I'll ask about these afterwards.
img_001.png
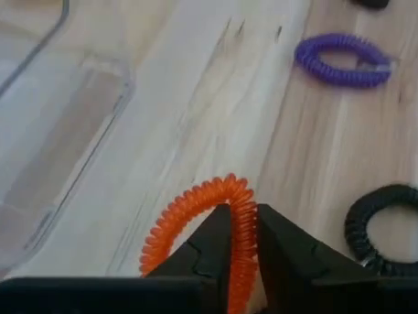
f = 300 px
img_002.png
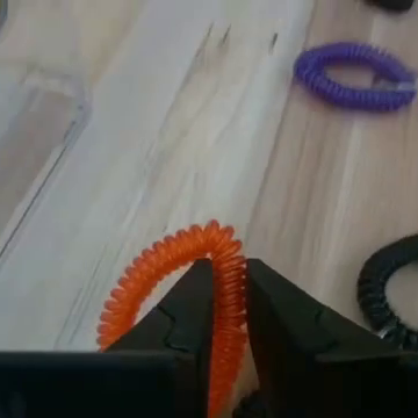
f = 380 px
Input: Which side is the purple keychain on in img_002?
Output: Right.
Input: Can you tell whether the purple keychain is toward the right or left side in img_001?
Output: Right.
